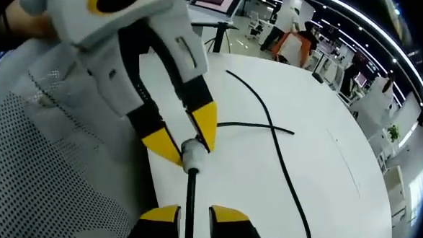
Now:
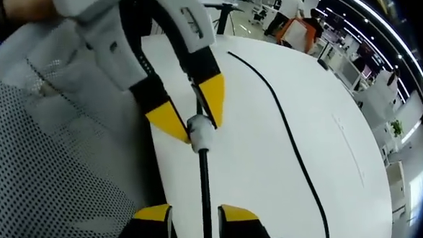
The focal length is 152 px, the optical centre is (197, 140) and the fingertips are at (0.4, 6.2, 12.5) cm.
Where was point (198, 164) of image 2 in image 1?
[186, 184]
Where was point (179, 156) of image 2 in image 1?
[172, 175]
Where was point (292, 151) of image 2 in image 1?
[280, 168]
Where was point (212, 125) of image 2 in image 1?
[205, 149]
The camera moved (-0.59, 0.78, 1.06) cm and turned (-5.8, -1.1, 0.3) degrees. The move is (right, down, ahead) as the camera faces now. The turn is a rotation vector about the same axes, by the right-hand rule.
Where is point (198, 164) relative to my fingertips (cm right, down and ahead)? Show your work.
Same point in image 1: (186, 184)
Lens distortion: small
With the camera's turn undone = (186, 184) rotated by (5.8, 1.1, -0.3) degrees = (189, 168)
Disparity in x = 189 - 198 = -9 px, too small to triangulate
Estimated depth ~ 22.4 cm
Right of the camera ~ 0.1 cm
Down from the camera ~ 3.7 cm
Offset = (right, down, depth) - fingertips = (0.1, 3.7, 22.4) - (0.4, 6.2, 12.5) = (-0.3, -2.5, 9.9) cm
Would the fingertips close on that exact spot? no
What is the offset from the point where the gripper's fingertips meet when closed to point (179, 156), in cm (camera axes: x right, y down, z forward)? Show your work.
Same point in image 1: (172, 175)
Lens distortion: small
With the camera's turn undone = (172, 175) rotated by (5.8, 1.1, -0.3) degrees = (176, 159)
Disparity in x = 176 - 179 = -3 px, too small to triangulate
Estimated depth ~ 22.6 cm
Right of the camera = (x - centre x) * depth / focal length = (179 - 197) * 22.6 / 152 = -2.7 cm
Down from the camera = (y - centre y) * depth / focal length = (156 - 140) * 22.6 / 152 = 2.4 cm
Offset = (right, down, depth) - fingertips = (-2.7, 2.4, 22.6) - (0.4, 6.2, 12.5) = (-3.1, -3.8, 10.1) cm
Would the fingertips close on that exact spot? no
